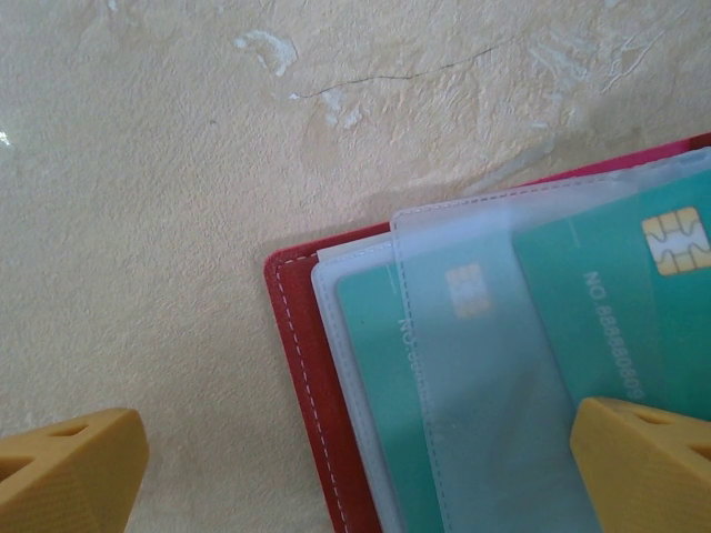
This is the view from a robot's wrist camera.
| camera range to point (172, 432) | 0.10 m. |
| the teal credit card at pixel (606, 300) observed depth | 0.09 m. |
| point (150, 225) distance from viewpoint | 0.11 m. |
| point (331, 94) depth from viewpoint | 0.10 m. |
| distance point (331, 94) to point (92, 280) | 0.07 m. |
| point (212, 54) camera distance | 0.11 m. |
| straight-line distance the teal credit card at pixel (606, 300) to point (308, 167) | 0.07 m. |
| sensor-to-point (92, 280) distance | 0.11 m. |
